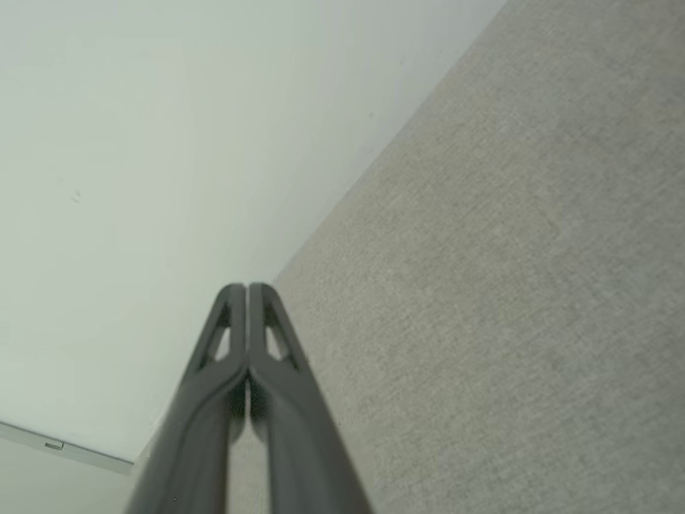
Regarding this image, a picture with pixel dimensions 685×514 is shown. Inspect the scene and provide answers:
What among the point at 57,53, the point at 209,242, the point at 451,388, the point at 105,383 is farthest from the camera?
the point at 105,383

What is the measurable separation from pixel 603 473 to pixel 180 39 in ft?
1.85

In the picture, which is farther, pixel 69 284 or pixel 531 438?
pixel 69 284

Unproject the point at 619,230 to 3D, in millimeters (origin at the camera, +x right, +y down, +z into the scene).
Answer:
(106, -10, 210)

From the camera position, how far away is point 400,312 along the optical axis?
292 millimetres

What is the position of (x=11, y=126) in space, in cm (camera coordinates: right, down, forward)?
(-43.4, -17.6, 56.2)

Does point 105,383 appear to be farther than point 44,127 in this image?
Yes

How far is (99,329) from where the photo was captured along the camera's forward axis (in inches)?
30.48

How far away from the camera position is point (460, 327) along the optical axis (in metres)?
0.25

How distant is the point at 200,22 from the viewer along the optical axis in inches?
21.06

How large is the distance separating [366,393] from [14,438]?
1.05 m

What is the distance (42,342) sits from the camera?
77.9 centimetres

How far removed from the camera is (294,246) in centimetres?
72.1

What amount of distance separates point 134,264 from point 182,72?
30.8 centimetres

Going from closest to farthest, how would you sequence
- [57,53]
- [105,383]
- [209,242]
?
[57,53] → [209,242] → [105,383]

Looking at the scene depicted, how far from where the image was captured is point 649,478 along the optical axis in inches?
6.46

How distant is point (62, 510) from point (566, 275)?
1.16 meters

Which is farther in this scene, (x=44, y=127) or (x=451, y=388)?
(x=44, y=127)

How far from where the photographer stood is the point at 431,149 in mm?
361

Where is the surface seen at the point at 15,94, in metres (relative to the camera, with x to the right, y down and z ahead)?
(-0.412, -0.211, 0.541)

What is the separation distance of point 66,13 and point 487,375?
0.58 m

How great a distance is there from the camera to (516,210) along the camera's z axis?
25.8 cm

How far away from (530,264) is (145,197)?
1.822 ft
